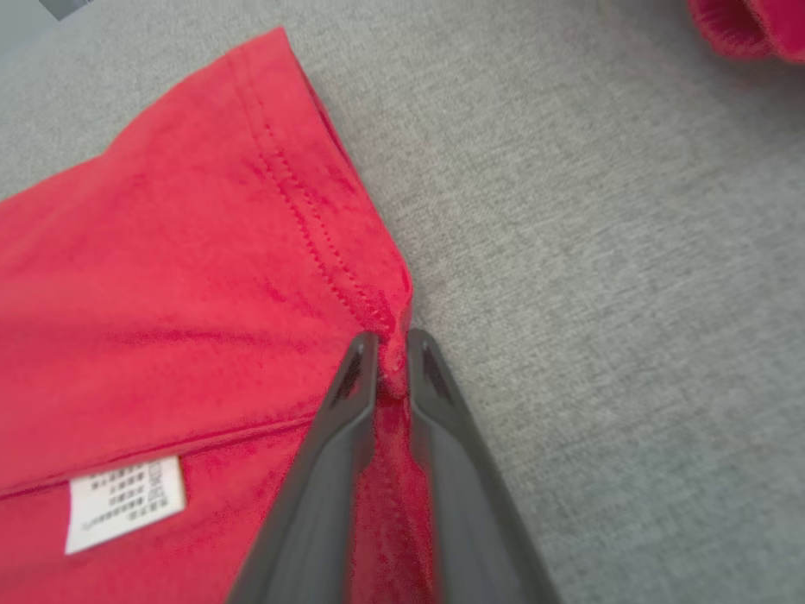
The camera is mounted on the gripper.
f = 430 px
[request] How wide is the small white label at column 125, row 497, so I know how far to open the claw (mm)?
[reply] In reality, the small white label at column 125, row 497 is 15 mm wide.
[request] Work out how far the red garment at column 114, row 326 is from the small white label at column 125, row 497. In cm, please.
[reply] The small white label at column 125, row 497 lies at a distance from the red garment at column 114, row 326 of about 4.2 cm.
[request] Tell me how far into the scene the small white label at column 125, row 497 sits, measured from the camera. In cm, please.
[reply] Seen from the camera, the small white label at column 125, row 497 lies at a depth of 9.8 cm.
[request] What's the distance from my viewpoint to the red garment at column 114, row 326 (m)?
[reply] The distance between the lens and the red garment at column 114, row 326 is 0.110 m.
